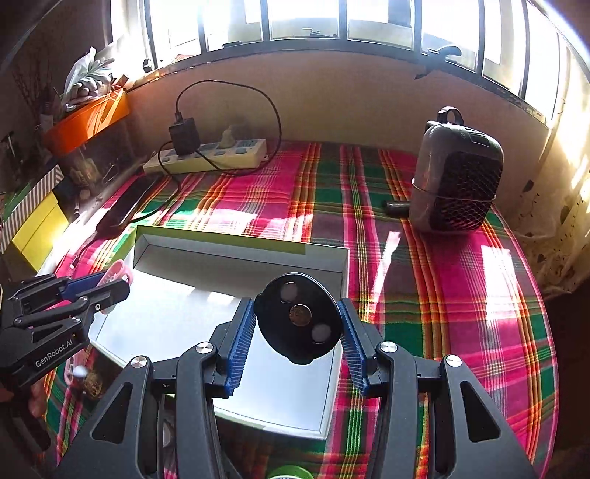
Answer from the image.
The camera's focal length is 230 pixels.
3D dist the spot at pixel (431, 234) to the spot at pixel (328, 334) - 21.7 cm
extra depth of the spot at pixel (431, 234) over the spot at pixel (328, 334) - 14.2 cm
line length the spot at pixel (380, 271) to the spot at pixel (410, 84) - 35.0 cm
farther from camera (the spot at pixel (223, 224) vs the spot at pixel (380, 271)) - the spot at pixel (223, 224)
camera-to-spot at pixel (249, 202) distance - 29.5 cm
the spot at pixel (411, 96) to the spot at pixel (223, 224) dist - 39.4 cm
